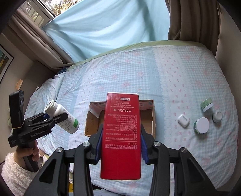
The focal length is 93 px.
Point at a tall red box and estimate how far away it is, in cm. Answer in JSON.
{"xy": [122, 134], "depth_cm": 9.1}
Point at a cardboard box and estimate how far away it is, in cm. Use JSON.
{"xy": [146, 118], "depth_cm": 42.0}
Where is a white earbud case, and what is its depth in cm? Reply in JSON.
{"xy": [183, 120], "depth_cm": 33.7}
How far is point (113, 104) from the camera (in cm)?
10.5
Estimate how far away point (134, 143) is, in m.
0.087
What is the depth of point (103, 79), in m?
0.631
